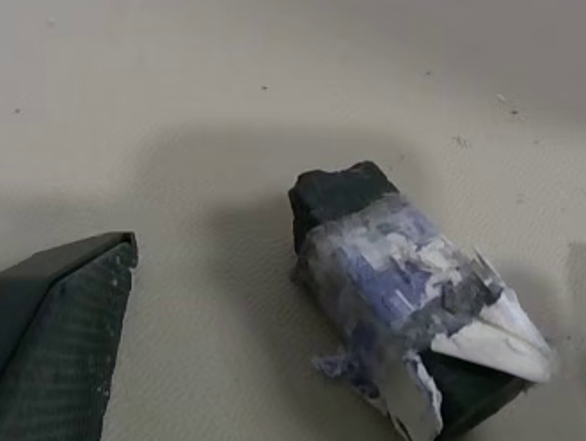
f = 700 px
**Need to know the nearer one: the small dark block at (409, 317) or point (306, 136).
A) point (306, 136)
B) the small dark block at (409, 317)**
B) the small dark block at (409, 317)

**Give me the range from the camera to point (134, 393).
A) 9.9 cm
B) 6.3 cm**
A) 9.9 cm

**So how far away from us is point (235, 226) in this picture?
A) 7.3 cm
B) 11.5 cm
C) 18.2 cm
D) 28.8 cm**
B) 11.5 cm

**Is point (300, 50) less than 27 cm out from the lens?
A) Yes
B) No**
A) Yes

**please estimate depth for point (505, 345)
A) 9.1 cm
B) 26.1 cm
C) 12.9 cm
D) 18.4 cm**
A) 9.1 cm

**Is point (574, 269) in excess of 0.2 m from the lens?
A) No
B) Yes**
A) No

